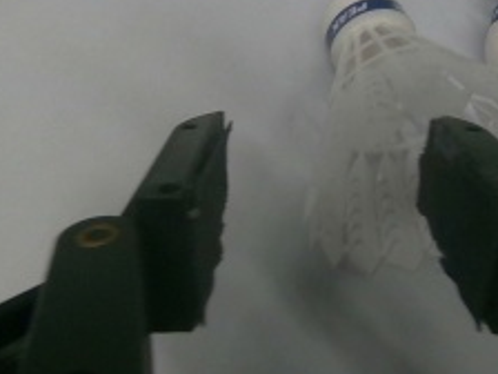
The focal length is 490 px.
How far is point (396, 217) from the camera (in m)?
0.133
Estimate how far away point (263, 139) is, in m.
0.150
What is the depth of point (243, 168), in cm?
14.5
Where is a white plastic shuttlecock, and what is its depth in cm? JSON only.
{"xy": [407, 83], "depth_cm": 12.1}
